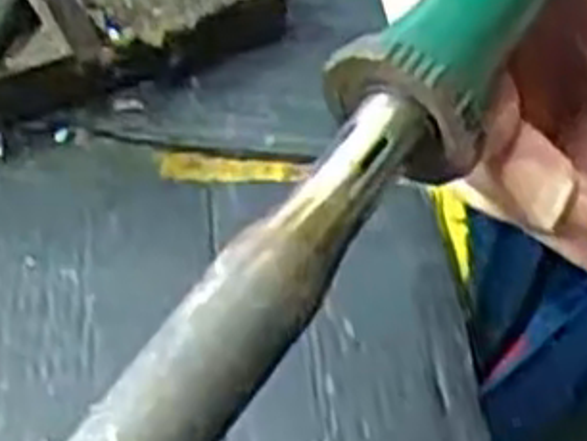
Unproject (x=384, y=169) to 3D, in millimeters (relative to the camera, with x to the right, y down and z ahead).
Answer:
(17, -9, 244)

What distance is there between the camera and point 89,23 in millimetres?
397

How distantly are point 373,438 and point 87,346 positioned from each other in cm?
7.6

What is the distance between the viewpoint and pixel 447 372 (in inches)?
13.42

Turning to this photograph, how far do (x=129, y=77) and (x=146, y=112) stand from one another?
0.039 ft

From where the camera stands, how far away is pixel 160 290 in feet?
1.147

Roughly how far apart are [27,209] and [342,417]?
4.32 inches

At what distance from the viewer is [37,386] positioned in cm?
32.3

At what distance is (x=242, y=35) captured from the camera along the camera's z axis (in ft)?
1.383

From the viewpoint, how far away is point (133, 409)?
21.3 cm

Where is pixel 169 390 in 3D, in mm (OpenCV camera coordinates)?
(-20, 27, 215)

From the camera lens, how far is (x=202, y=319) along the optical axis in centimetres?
22.1

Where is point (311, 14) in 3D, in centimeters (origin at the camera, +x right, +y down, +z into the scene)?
(0.6, -6.9, 44.5)

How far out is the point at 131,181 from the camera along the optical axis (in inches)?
15.05

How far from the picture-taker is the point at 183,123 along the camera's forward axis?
15.78 inches
